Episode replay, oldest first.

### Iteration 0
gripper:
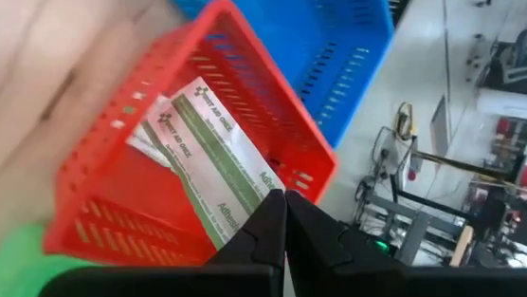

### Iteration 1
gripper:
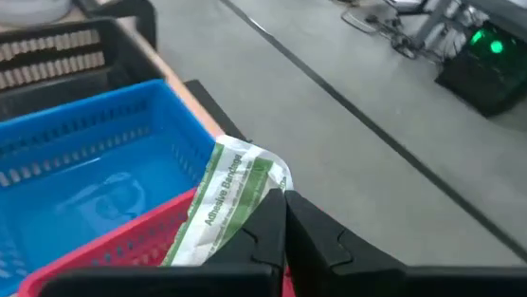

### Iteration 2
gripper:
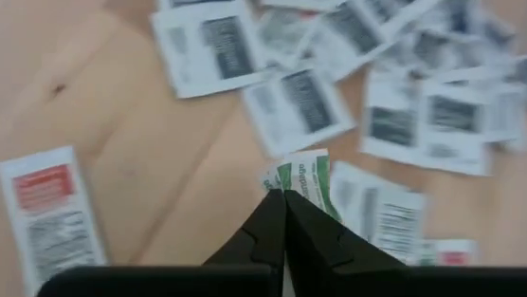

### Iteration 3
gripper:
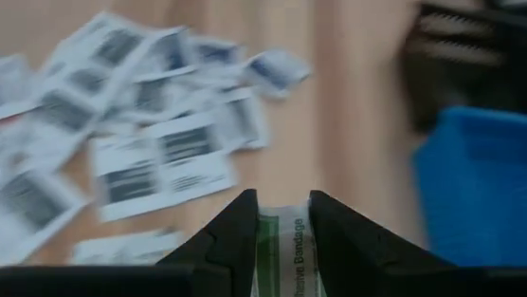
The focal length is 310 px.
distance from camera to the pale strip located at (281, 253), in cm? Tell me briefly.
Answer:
About 9.4 centimetres.
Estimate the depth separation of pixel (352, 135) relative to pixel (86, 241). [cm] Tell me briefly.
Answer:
Looks like 7.8 centimetres.
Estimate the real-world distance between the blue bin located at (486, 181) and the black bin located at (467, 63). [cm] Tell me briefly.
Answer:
Just about 13.0 centimetres.
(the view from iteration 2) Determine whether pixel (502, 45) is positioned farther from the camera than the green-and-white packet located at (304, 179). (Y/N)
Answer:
Y.
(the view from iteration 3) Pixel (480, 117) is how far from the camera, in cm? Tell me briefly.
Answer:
Maybe 22.4 centimetres.
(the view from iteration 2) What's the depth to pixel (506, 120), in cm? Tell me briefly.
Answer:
It's roughly 21.5 centimetres from the lens.
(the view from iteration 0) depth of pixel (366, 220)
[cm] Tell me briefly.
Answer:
It's about 295.2 centimetres away.
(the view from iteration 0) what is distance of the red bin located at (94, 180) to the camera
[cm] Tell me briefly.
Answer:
Estimated at 10.4 centimetres.
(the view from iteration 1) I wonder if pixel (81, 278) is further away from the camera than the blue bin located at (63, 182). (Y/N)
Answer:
N.
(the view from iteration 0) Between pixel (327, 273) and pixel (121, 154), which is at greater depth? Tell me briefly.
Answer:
Pixel (121, 154) sits farther back.
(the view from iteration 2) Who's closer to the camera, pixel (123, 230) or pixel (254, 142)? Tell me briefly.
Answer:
Pixel (123, 230), it seems.
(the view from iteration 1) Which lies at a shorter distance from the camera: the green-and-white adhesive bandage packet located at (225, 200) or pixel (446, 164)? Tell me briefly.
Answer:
The green-and-white adhesive bandage packet located at (225, 200), I think.
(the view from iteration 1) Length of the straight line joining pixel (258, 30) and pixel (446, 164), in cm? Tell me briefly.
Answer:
Roughly 144.9 centimetres.
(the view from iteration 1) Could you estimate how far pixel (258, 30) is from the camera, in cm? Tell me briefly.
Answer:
Depth: 214.8 centimetres.
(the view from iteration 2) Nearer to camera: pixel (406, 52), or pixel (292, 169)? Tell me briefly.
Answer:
It's pixel (292, 169).
